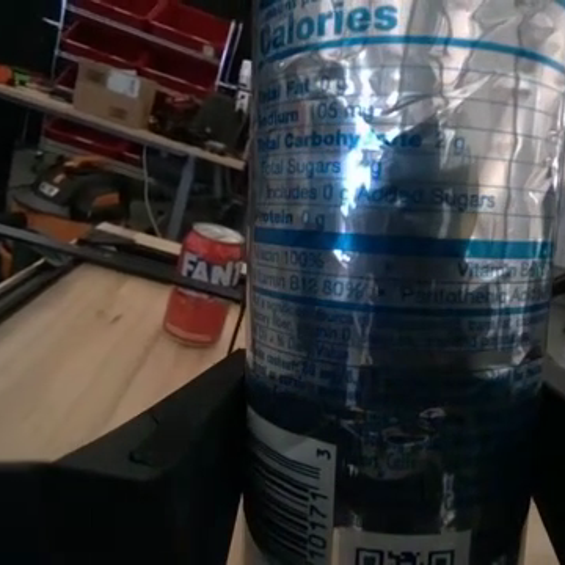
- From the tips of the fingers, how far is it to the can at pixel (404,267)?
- Estimated at 4.5 cm.
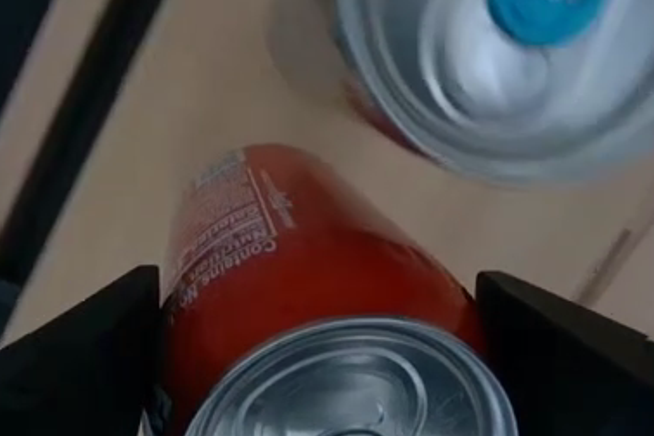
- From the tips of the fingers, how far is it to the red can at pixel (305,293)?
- Estimated at 3.2 cm.
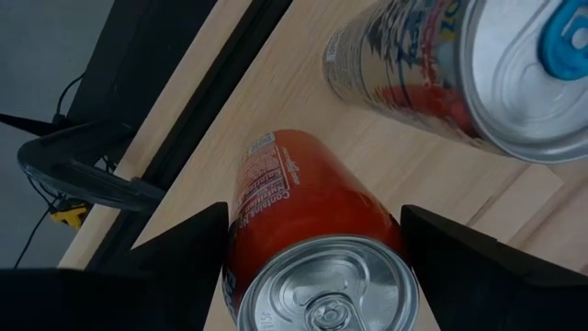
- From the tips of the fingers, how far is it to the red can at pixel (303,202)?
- Estimated at 2.6 cm.
